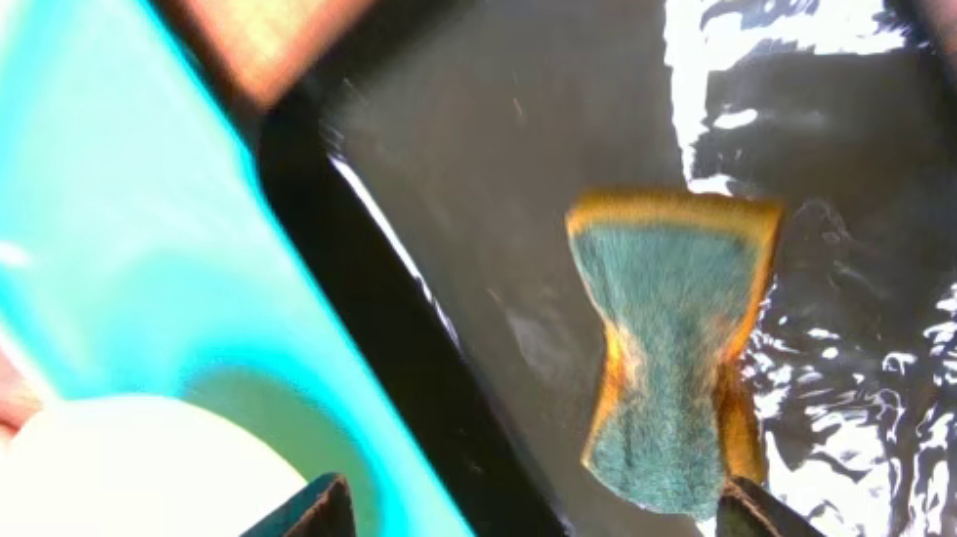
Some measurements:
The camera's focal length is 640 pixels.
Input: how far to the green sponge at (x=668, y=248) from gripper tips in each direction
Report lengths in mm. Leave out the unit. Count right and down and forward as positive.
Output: (+35, -10, +79)
